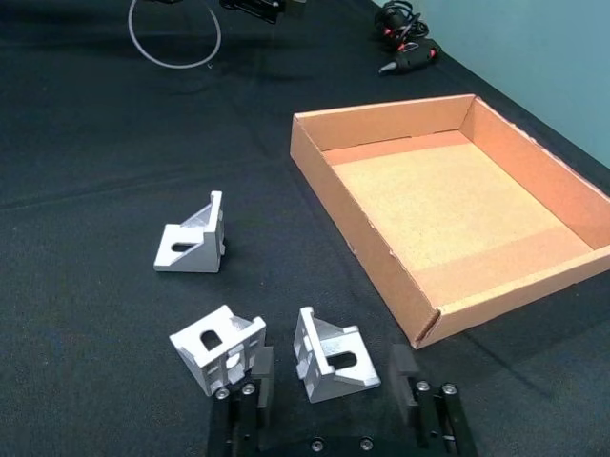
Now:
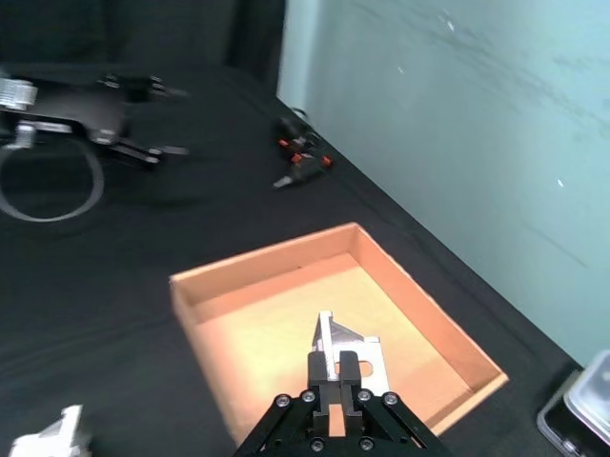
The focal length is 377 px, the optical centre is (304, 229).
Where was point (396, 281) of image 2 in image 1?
[516, 150]
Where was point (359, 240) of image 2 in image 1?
[476, 112]
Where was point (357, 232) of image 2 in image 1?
[475, 104]
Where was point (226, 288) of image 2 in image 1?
[340, 141]
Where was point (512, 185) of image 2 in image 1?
out of view
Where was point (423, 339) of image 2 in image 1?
[544, 208]
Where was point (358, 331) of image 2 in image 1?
[473, 192]
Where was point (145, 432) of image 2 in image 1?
[274, 240]
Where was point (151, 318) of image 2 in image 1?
[270, 159]
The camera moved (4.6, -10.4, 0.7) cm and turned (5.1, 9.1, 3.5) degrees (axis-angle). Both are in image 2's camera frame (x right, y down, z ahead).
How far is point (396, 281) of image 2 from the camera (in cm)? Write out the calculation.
Same point in image 1: (516, 150)
Lens distortion: small
Corrected for the turn = (516, 150) rotated by (-5.1, -9.1, -3.5) degrees = (437, 179)
Disparity in y = 179 - 281 = -102 px
Pixels from centre = 179 - 229 = -50 px
Depth = (focal length · move down - pixels from centre · move ahead) / disparity = (377 · (-10.4) - (-50) · 0.7) / (-102) = (-3920.8 - (-35)) / (-102) = -3885.8 / (-102) = 38.1 cm
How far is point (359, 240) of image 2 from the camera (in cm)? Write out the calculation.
Same point in image 1: (476, 112)
Lens distortion: small
Corrected for the turn = (476, 112) rotated by (-5.1, -9.1, -3.5) degrees = (399, 146)
Disparity in y = 146 - 240 = -94 px
Pixels from centre = 146 - 229 = -83 px
Depth = (focal length · move down - pixels from centre · move ahead) / disparity = (377 · (-10.4) - (-83) · 0.7) / (-94) = (-3920.8 - (-58.1)) / (-94) = -3862.7 / (-94) = 41.1 cm
